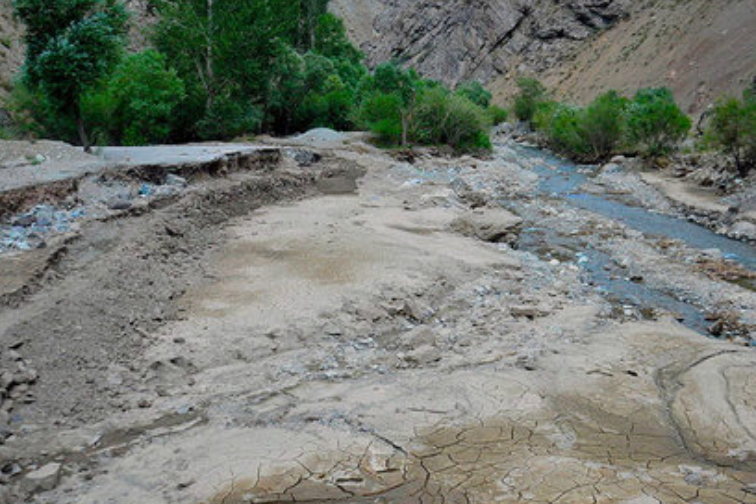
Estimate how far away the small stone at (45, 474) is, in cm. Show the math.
Opposite edges: (25, 486), (62, 466)
Physical span ≈ 35.5 cm
Span in pixels = √((62 - 25)² + (486 - 466)²) = 42 px
Focal length ≈ 560 px
Distance = focal length × physical span / span in pixels = 560 × 35.5 / 42 = 473.3 cm
